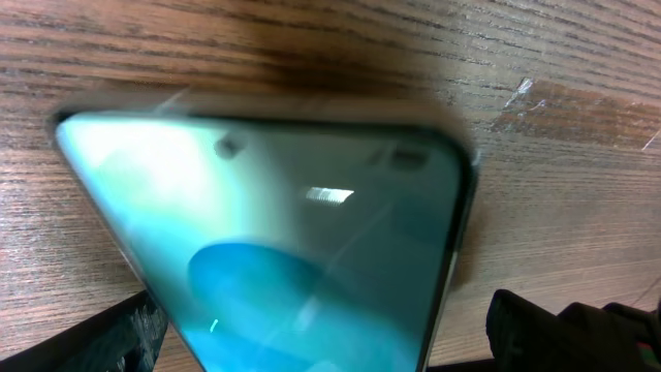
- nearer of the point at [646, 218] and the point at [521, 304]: the point at [521, 304]
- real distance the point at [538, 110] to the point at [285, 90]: 0.082 meters
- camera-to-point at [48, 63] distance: 0.058 meters
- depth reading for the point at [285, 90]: 0.075 meters
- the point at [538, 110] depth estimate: 0.106 meters
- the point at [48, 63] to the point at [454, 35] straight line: 0.084 meters
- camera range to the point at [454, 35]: 0.081 meters
